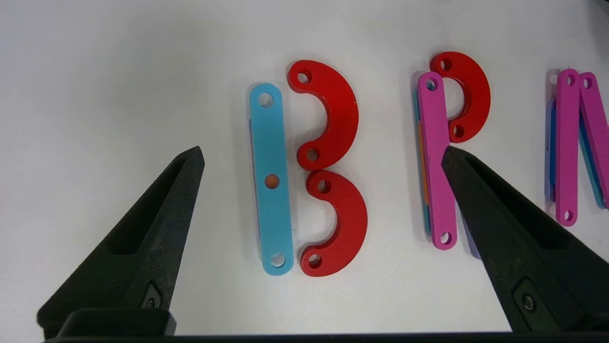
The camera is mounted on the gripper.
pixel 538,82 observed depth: 0.26 meters.
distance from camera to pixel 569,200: 0.26 meters.
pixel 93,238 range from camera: 0.18 meters.
